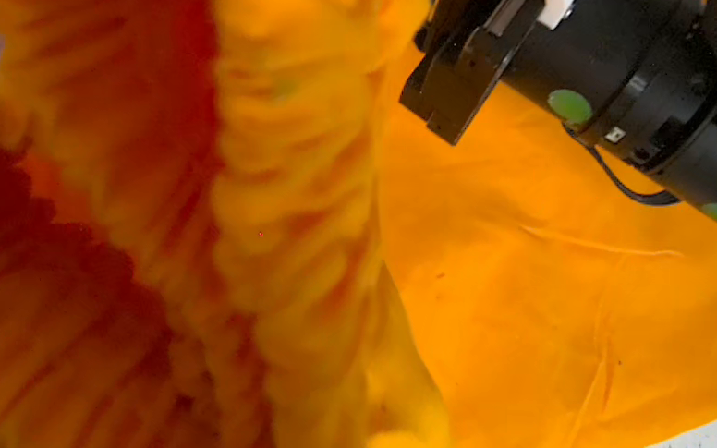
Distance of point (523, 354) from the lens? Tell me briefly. Along the camera's viewing axis, point (523, 354) is 34.0 centimeters out.
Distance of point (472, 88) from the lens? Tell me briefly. Along the camera's viewing axis, point (472, 88) is 21.5 centimeters out.
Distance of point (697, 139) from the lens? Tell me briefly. Along the camera's viewing axis, point (697, 139) is 21.3 centimeters out.
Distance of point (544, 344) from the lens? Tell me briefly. Along the camera's viewing axis, point (544, 344) is 34.3 centimeters out.
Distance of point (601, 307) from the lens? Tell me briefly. Along the camera's viewing axis, point (601, 307) is 34.8 centimeters out.
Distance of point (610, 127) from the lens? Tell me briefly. Along the camera's viewing axis, point (610, 127) is 22.4 centimeters out.
